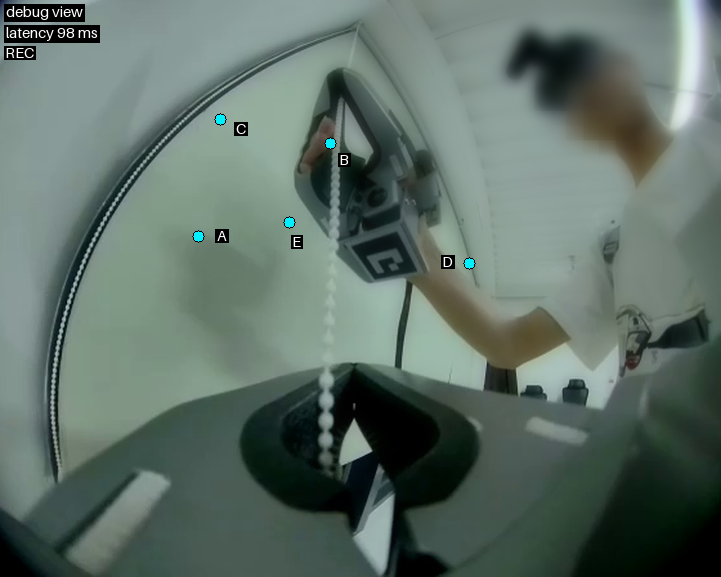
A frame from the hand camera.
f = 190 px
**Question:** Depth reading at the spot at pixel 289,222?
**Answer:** About 282 millimetres

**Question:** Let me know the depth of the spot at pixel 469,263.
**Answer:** About 2091 millimetres

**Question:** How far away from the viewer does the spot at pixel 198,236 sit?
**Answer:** About 181 millimetres

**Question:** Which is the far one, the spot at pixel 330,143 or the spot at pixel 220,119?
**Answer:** The spot at pixel 220,119

